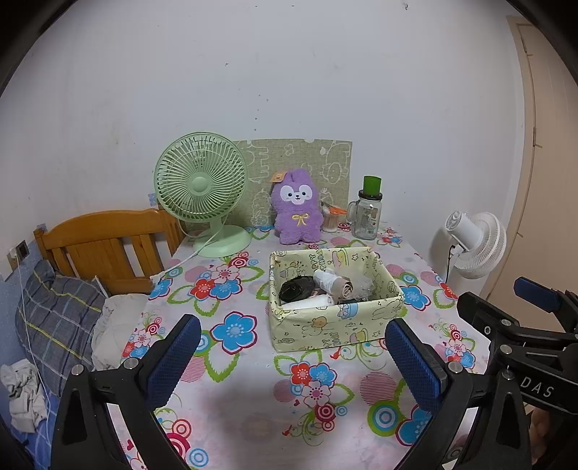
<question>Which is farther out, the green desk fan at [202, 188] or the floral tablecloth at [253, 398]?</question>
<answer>The green desk fan</answer>
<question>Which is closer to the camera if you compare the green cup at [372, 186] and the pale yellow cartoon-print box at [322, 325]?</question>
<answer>The pale yellow cartoon-print box</answer>
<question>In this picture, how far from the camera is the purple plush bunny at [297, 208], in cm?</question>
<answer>~60 cm</answer>
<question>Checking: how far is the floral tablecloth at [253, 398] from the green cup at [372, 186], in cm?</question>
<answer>~58 cm</answer>
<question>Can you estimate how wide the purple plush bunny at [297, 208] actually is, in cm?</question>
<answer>~13 cm</answer>
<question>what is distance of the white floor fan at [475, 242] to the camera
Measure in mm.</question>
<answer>~638 mm</answer>
